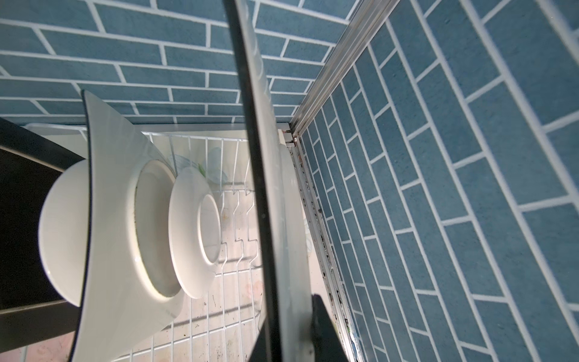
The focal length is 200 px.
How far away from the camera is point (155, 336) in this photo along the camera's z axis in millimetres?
320

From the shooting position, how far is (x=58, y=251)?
196mm

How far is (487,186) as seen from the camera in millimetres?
242

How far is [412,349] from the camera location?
0.359 m

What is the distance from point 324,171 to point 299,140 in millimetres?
142

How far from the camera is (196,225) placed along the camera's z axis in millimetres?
267

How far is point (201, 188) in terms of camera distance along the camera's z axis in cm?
30.5

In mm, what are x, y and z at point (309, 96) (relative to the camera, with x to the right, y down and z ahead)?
(36, -210, 489)

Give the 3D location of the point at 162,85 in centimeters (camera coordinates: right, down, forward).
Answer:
(-23.3, -17.1, 35.7)

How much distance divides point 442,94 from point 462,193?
0.125 meters

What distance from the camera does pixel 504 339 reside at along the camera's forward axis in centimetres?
24.2

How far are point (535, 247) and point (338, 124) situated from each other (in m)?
0.346

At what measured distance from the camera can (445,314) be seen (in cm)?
30.0

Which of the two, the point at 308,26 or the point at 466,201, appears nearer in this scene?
the point at 466,201

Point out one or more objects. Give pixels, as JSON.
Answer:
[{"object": "gripped plate", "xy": [266, 188]}]

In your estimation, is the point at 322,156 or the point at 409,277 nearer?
the point at 409,277

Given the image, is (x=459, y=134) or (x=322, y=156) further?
(x=322, y=156)

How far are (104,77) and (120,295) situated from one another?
324mm
